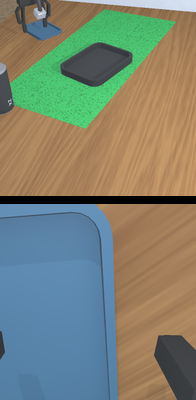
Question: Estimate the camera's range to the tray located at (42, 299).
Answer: 8.7 cm.

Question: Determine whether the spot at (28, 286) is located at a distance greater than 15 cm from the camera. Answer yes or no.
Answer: No.

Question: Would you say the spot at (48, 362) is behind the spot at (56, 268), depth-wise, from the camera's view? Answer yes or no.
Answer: Yes.

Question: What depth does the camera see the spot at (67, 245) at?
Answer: 7.8 cm.

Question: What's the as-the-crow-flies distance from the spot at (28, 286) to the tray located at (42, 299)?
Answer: 0.9 cm.

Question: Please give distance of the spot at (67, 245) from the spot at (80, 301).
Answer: 2.7 cm.

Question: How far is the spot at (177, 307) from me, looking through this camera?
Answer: 9.8 cm.

